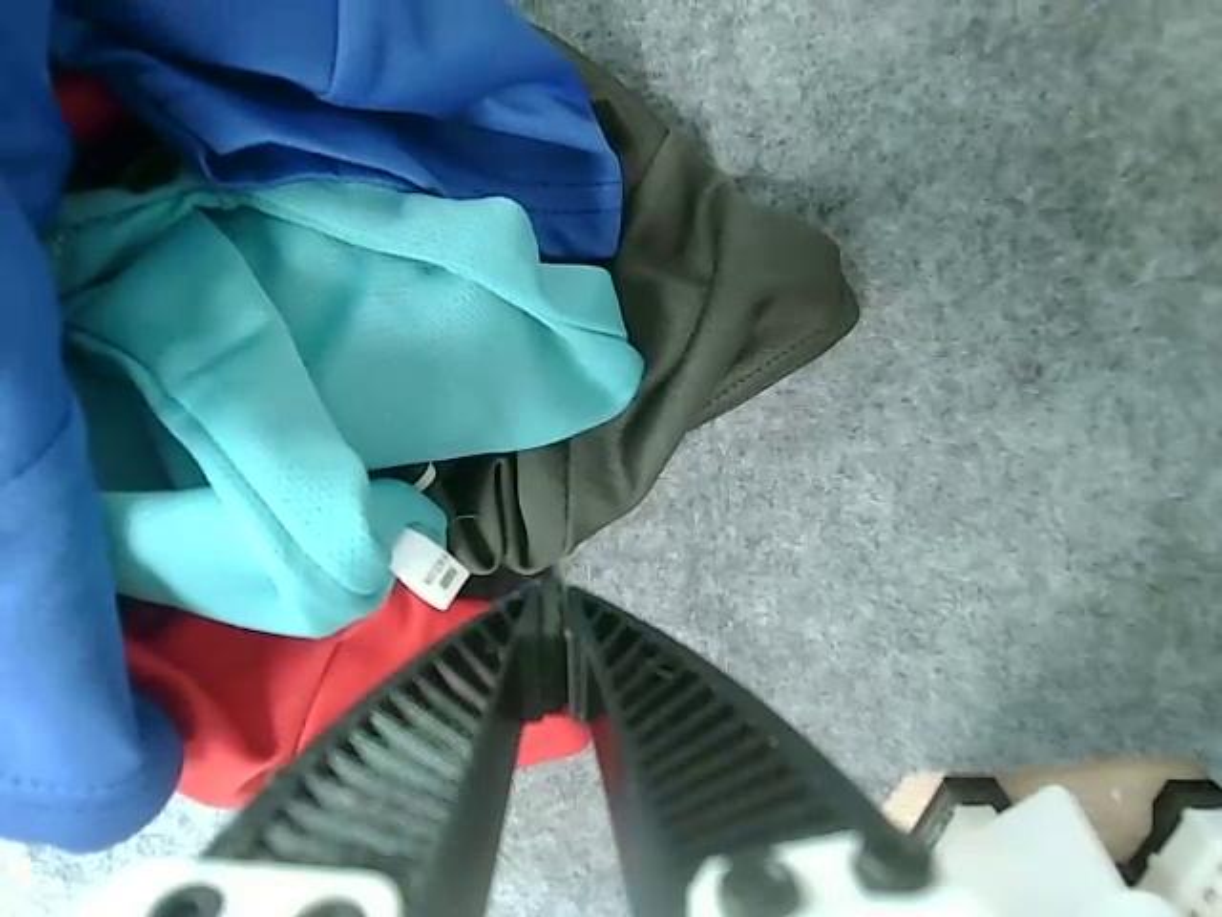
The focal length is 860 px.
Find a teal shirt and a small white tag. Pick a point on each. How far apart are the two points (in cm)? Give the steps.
Teal shirt: pixel (281, 342), depth ≈ 14.6 cm
Small white tag: pixel (422, 564), depth ≈ 16.4 cm
Difference in the image plane ≈ 4.4 cm
Depth difference = 16.4 − 14.6 = 1.8 cm
Total distance = √(difference in the image plane² + depth difference²) = √(4.4² + 1.8²) = 4.8 cm
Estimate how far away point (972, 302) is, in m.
0.216
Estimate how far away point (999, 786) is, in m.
0.232
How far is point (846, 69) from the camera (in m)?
0.213
